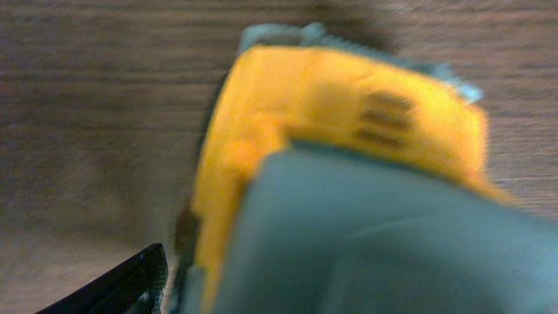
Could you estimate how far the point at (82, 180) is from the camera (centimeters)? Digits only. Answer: 9.6
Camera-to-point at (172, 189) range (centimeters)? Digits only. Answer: 9.7
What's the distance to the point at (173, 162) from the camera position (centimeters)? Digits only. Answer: 9.5
